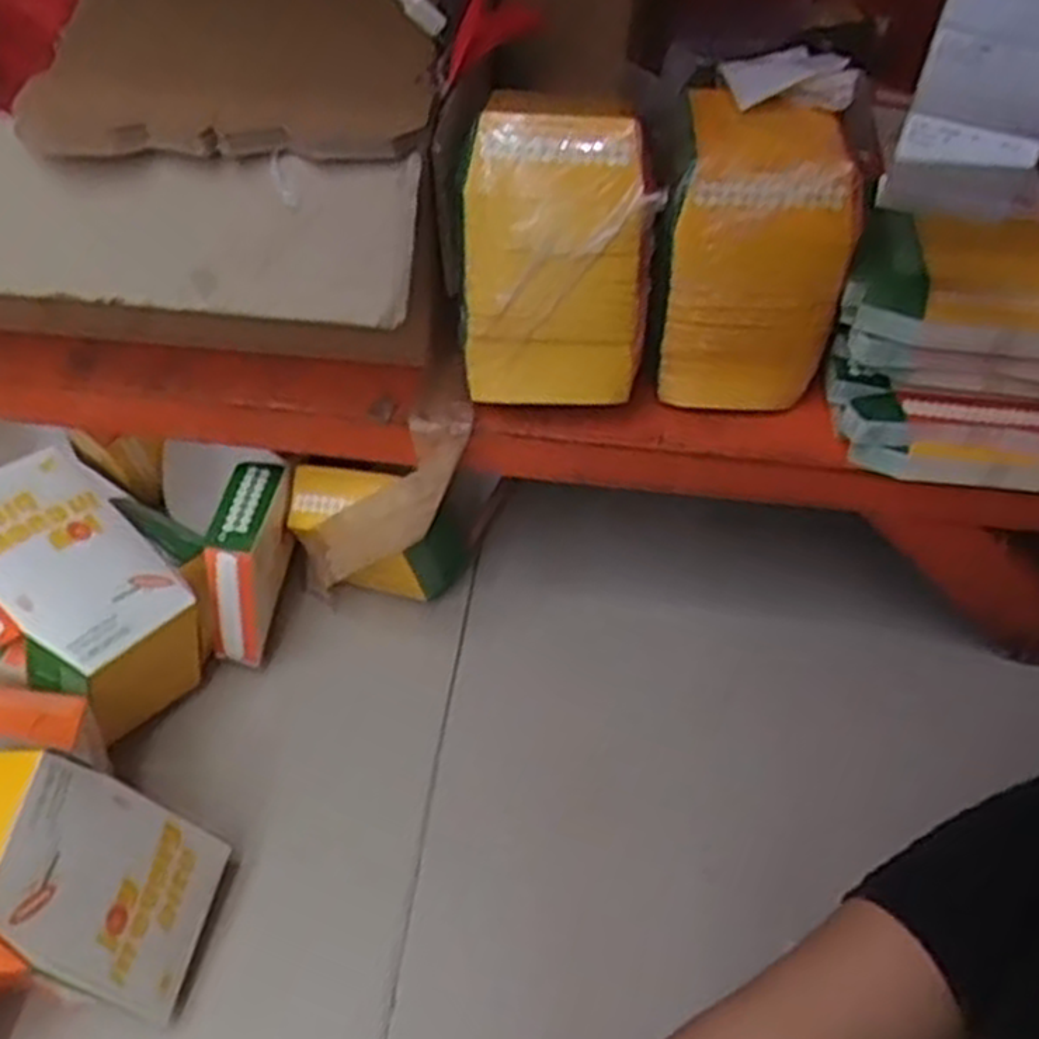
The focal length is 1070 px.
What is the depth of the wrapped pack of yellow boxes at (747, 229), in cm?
69.4
